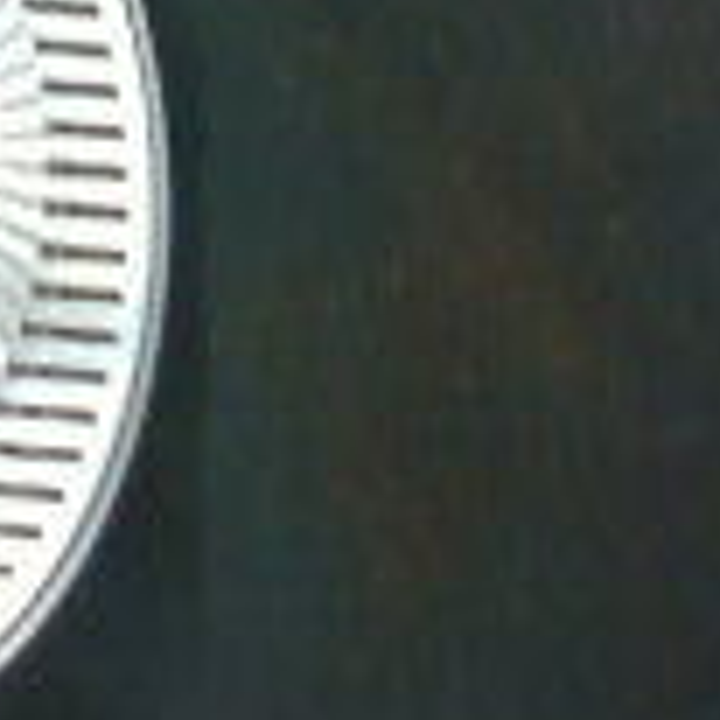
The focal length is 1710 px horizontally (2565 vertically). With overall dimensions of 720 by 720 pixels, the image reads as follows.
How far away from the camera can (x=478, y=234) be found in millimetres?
384

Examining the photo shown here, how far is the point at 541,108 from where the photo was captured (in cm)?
38.4

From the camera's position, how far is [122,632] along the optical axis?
380 millimetres

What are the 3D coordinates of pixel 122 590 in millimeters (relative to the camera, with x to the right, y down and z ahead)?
(-53, 34, 380)

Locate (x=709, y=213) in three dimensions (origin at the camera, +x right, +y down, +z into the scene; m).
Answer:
(0.077, -0.022, 0.386)

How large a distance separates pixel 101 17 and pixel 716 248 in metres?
0.139

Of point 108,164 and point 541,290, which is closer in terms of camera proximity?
point 108,164

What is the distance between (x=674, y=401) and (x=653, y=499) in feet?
0.050

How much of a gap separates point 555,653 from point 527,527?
1.9 cm

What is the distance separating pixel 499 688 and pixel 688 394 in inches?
2.36

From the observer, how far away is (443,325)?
383 mm

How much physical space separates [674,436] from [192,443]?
0.106 meters

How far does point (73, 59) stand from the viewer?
0.356 m

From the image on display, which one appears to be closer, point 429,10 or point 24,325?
point 24,325

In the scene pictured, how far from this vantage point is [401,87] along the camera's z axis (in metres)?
0.383

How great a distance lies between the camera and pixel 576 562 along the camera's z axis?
0.384 m

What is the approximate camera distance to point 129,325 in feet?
1.171

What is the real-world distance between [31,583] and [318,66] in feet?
0.325

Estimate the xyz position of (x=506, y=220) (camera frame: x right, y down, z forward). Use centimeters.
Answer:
(3.3, -2.1, 38.4)

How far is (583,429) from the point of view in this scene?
384mm
